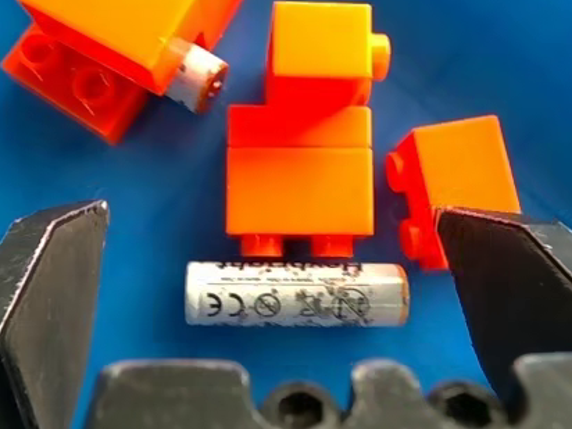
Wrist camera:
Query: does the point at (18, 413) sit further than 27 mm away from the lens
1. No
2. Yes
Result: 2. Yes
Query: When you look at this picture and think about how far things are from the camera, which would you say is nearer, the point at (494, 15) or the point at (107, 38)?
1. the point at (107, 38)
2. the point at (494, 15)
Result: 1. the point at (107, 38)
Query: Quick one: depth of the slim silvery-grey battery at (297, 293)?
1. 28 mm
2. 44 mm
3. 72 mm
4. 116 mm
Result: 4. 116 mm
